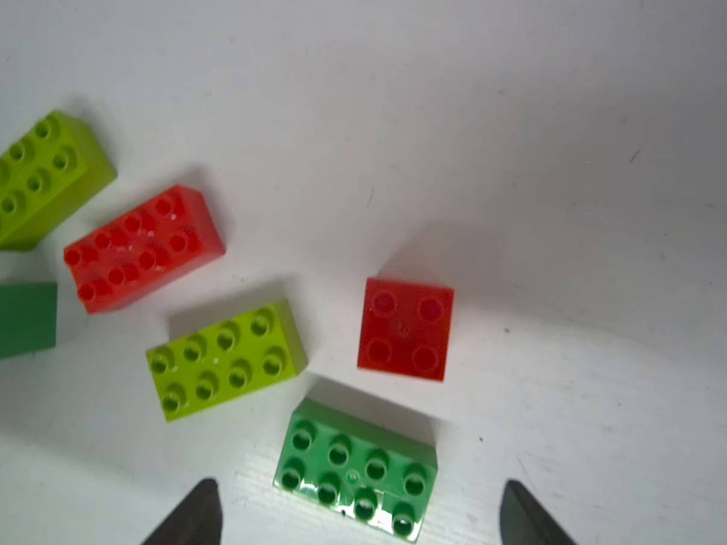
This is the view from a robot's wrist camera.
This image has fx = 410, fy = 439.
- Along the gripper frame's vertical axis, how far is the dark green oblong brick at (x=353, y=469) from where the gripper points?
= down: 5.6 centimetres
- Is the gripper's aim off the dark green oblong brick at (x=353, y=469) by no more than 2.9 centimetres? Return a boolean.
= false
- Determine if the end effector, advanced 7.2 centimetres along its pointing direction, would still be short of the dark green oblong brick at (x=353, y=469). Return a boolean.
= false
